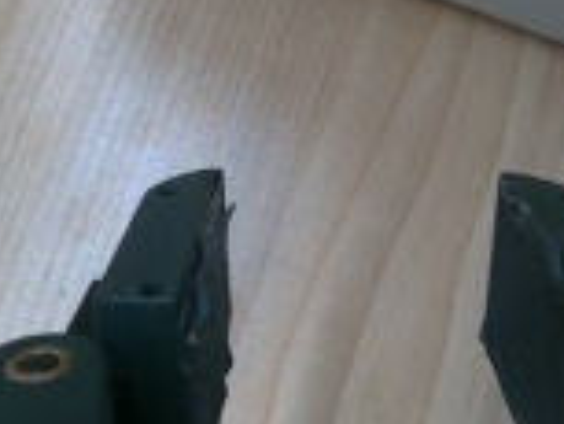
please estimate depth for the surface at 256,60
Options: 0.048 m | 0.094 m | 0.024 m | 0.185 m
0.185 m

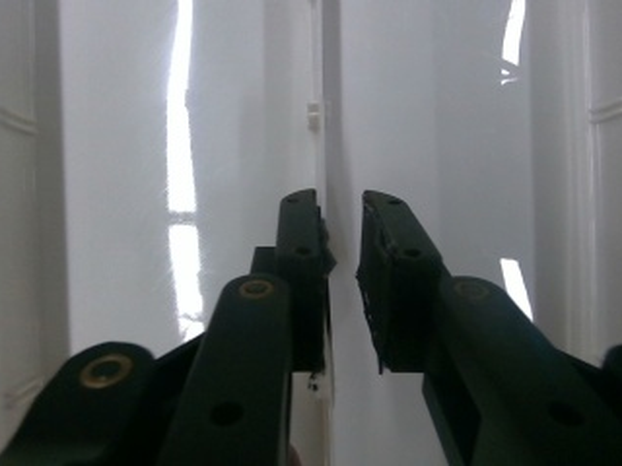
please estimate depth for the surface at 158,134
Options: 0.175 m | 0.104 m | 0.294 m | 0.494 m
0.175 m

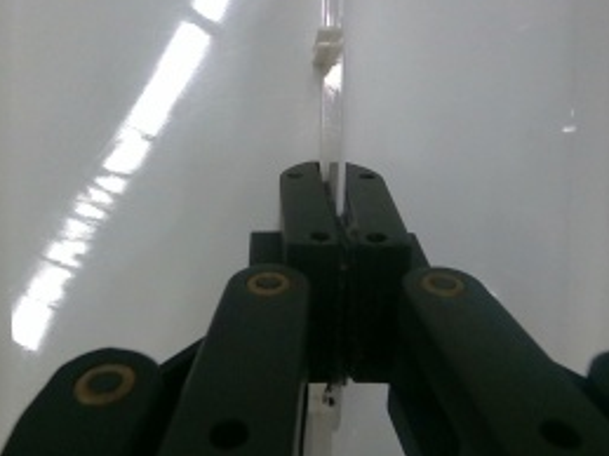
please estimate depth for the surface at 205,179
Options: 0.184 m | 0.111 m | 0.307 m
0.111 m

